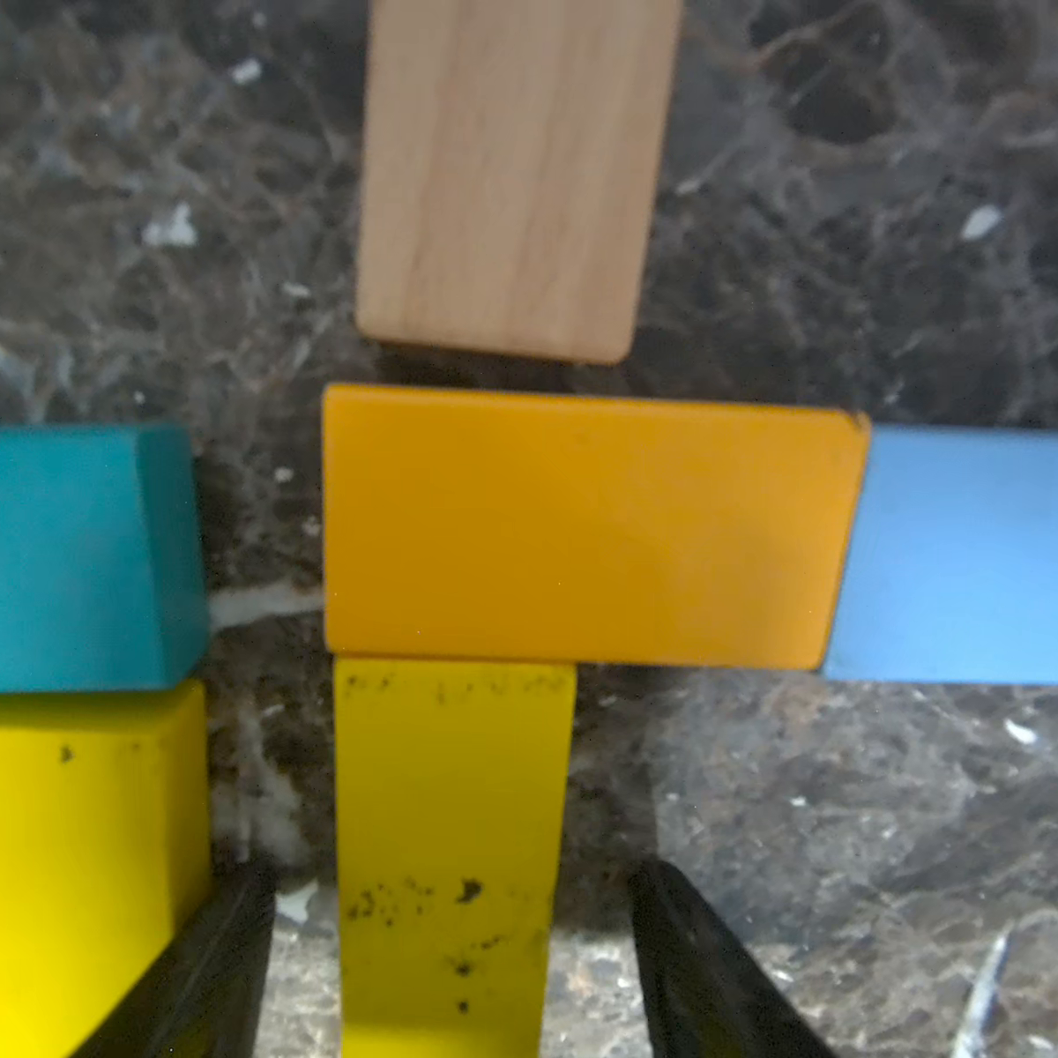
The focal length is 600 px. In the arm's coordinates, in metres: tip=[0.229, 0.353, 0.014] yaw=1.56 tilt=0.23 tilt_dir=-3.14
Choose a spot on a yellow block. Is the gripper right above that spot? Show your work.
Yellow block: at (453, 778)
Spot straight below the gripper: (453, 883)
Gap right in the image ≈ 0.000 m
Gap up in the image ≈ 0.027 m
Image right, in the arm's axes = (cos(yaw), sin(yaw)) = (cos(1.56), sin(1.56)) = (0.011, 1.000)
Image up, in the arm's axes = (-sin(yaw), cos(yaw)) = (-1.000, 0.011)
Move = gap right × image right + gap up × image up = 0.000 × (0.011, 1.000) + 0.027 × (-1.000, 0.011) = (-0.027, 0.000) m
New position = tip + move = (0.229, 0.353) + (-0.027, 0.000) = (0.202, 0.353) m
Distance to move = √((-0.027)² + 0.000²) = 0.027 m
Lined up (within 0.02 m)? 0.027 ≥ 0.02, so no
